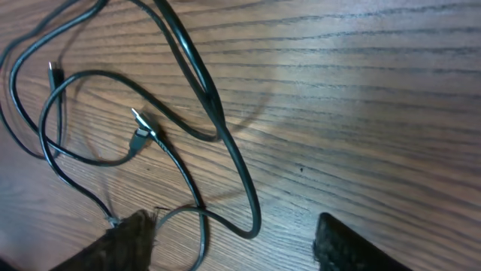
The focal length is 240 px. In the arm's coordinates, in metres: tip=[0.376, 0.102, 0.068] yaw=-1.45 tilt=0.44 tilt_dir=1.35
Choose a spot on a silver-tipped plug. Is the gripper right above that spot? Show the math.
Silver-tipped plug: at (141, 130)
Where the gripper would land: (285, 157)
Gap right in the picture ~ -0.116 m
Gap up in the picture ~ 0.008 m
Picture right, in the arm's axes = (cos(yaw), sin(yaw)) = (cos(-1.45), sin(-1.45)) = (0.121, -0.993)
Picture up, in the arm's axes = (-sin(yaw), cos(yaw)) = (0.993, 0.121)
Move = gap right * picture right + gap up * picture up = -0.116 * (0.121, -0.993) + 0.008 * (0.993, 0.121) = (-0.006, 0.116) m
New position = tip + move = (0.376, 0.102) + (-0.006, 0.116) = (0.370, 0.218) m
Distance to move = sqrt((-0.006)**2 + 0.116**2) = 0.116 m
Lined up (within 0.02 m)? 0.116 >= 0.02, so no
